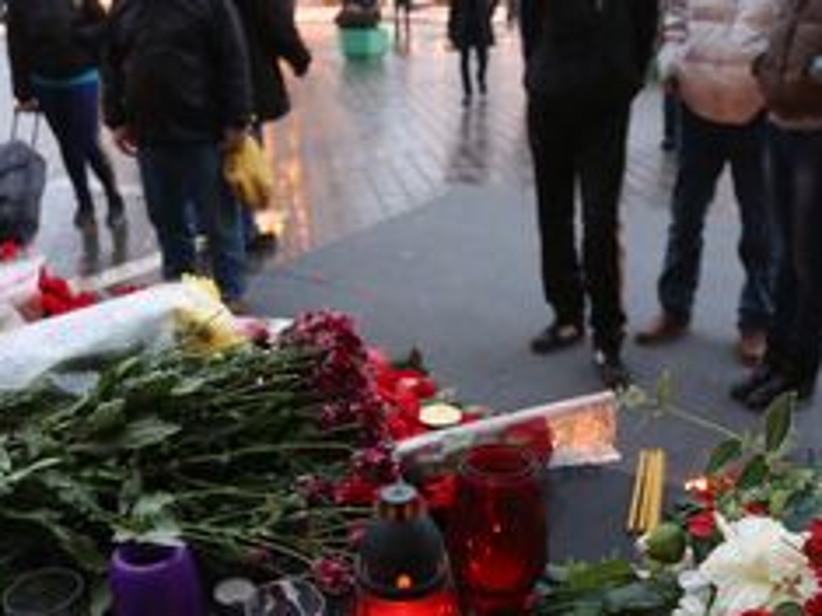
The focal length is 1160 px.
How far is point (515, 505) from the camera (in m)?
1.576
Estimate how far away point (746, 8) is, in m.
3.747
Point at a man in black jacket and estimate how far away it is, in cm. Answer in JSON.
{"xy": [585, 89], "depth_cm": 372.3}
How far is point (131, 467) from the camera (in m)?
1.784
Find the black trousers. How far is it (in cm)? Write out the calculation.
Position in the image: (582, 194)
Endpoints: (571, 103), (592, 341)
Apparent size = √((592 − 571)² + (341 − 103)²) = 239 px
Real size ≈ 80.5 cm
Distance = focal length × real size ÷ apparent size = 1160 × 80.5 ÷ 239 = 390.7 cm
